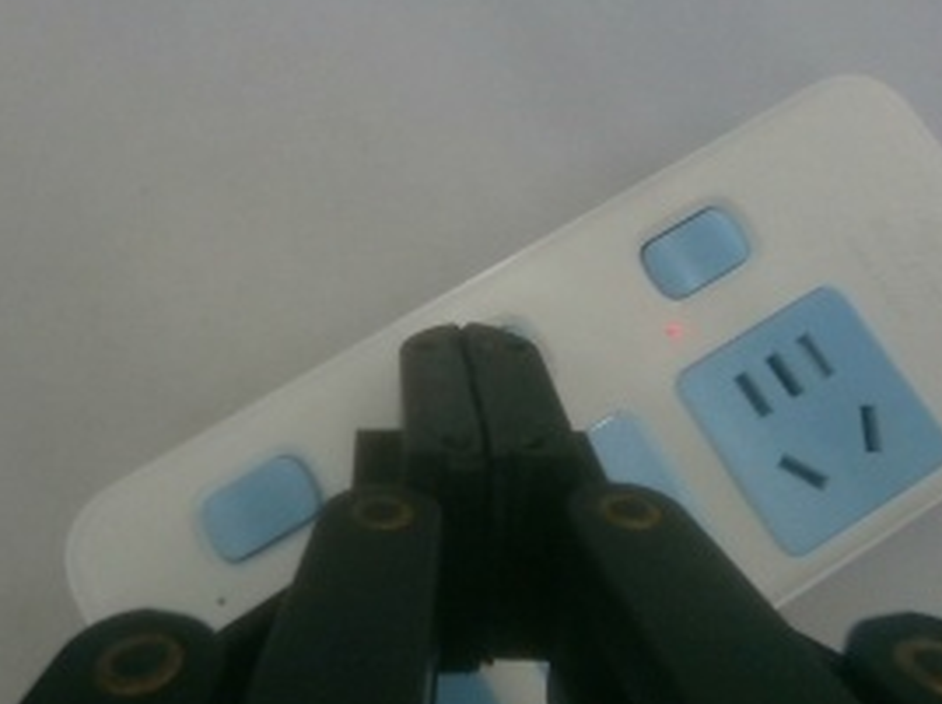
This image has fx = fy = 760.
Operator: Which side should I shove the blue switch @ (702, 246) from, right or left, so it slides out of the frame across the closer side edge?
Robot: Left.
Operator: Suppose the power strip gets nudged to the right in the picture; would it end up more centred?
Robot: No.
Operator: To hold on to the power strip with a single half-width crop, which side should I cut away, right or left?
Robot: Left.
